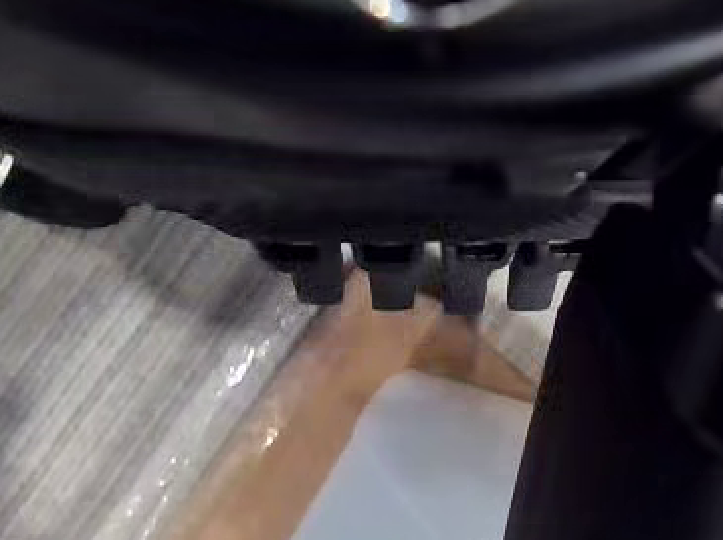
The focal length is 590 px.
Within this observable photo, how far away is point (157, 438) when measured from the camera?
0.622 meters

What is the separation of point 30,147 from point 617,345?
0.187 ft

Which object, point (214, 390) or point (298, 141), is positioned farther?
point (214, 390)

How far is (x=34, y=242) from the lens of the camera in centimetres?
55.6

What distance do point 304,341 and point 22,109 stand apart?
0.589 meters

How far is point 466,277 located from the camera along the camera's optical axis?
0.407ft

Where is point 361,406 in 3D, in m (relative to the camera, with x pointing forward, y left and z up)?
(0.500, 0.000, -0.118)

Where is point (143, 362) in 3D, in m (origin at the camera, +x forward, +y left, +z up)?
(0.604, 0.213, -0.094)

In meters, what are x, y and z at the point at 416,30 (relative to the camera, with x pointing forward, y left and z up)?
(0.046, -0.004, 0.017)

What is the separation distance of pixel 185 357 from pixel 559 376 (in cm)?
60.3

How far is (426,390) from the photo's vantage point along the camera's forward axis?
0.442 m

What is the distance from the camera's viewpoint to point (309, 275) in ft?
0.403

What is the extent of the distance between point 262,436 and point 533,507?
0.568m

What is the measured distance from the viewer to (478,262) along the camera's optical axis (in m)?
0.116

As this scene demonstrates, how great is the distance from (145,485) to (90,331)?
0.574ft

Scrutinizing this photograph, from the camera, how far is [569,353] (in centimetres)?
5.4

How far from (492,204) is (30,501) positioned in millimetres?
658

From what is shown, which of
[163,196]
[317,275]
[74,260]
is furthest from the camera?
[74,260]

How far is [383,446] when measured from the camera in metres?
0.444

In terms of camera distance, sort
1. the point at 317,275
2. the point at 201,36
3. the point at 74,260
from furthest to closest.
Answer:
the point at 74,260 → the point at 317,275 → the point at 201,36

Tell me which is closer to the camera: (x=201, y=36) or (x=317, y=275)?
(x=201, y=36)

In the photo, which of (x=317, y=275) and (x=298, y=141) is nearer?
(x=298, y=141)

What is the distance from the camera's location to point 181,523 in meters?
0.622
